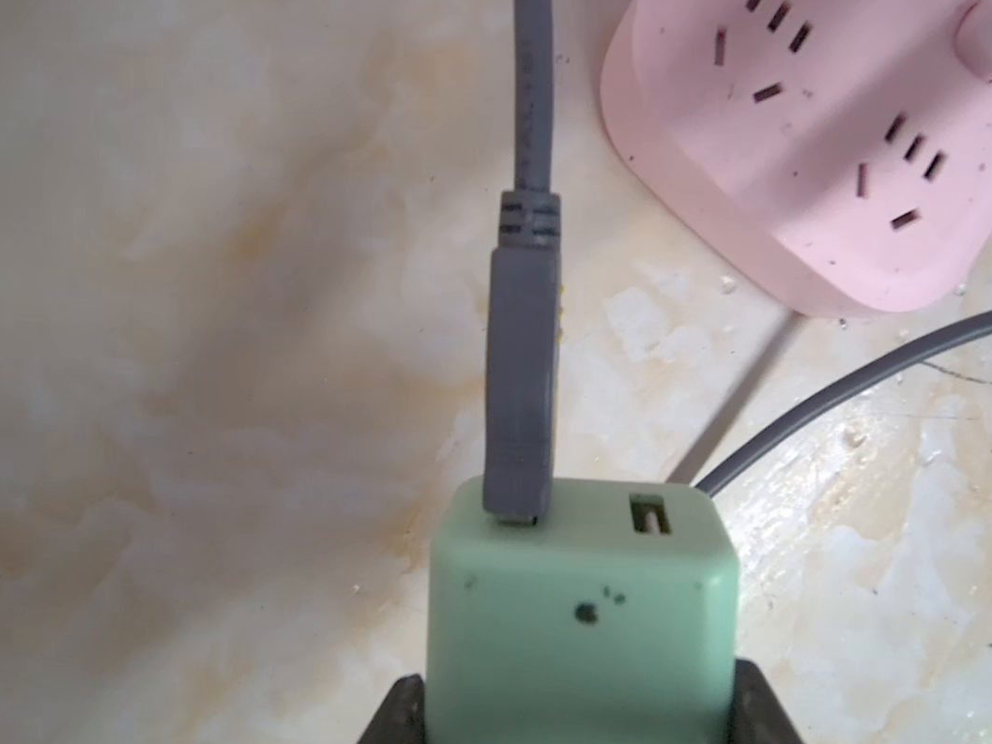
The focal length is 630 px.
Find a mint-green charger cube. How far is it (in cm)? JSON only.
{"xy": [582, 608], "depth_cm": 7.8}
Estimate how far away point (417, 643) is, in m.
0.148
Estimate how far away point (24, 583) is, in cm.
13.0
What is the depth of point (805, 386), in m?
0.170
